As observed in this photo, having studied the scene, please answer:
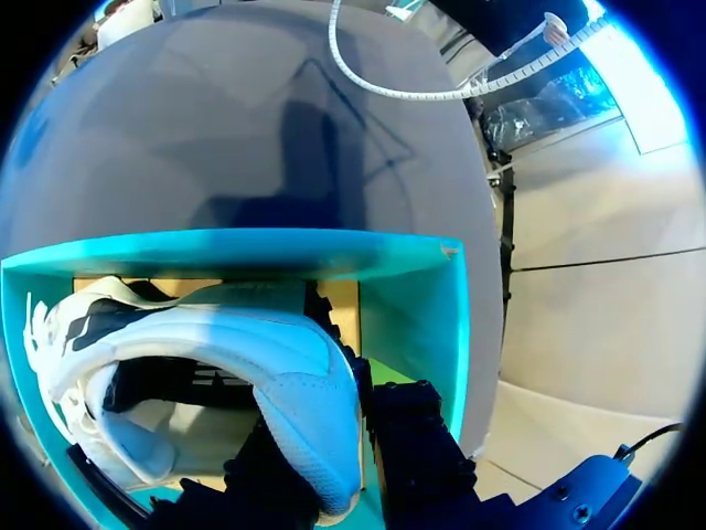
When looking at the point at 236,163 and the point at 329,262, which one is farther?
the point at 236,163

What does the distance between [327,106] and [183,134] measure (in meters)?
0.182

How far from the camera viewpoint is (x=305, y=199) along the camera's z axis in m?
0.226

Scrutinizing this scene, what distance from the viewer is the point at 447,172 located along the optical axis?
0.947 ft

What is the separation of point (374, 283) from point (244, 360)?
0.135 metres

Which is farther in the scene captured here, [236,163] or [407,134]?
[407,134]

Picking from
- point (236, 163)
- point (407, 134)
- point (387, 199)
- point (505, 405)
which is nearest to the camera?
point (236, 163)

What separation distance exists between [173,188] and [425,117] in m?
0.352

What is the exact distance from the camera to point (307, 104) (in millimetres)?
234

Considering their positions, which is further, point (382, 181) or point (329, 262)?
point (382, 181)

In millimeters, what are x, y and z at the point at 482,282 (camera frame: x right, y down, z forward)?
(186, 17, 292)

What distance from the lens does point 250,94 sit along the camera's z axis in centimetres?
21.2

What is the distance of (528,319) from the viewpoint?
1.040 meters

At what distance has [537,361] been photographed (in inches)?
35.18

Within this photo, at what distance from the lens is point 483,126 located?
4.687ft

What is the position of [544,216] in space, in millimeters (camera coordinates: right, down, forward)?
(1209, -334, 1060)

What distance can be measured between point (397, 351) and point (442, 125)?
0.342 m

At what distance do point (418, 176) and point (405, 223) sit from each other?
7.2cm

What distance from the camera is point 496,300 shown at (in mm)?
301

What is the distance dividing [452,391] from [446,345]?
0.083ft

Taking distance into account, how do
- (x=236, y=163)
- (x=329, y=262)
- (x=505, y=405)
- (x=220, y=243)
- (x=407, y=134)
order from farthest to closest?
1. (x=505, y=405)
2. (x=407, y=134)
3. (x=236, y=163)
4. (x=329, y=262)
5. (x=220, y=243)

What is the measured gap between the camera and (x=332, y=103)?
0.802ft

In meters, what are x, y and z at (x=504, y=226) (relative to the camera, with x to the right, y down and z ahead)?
(1.101, -0.312, 1.393)
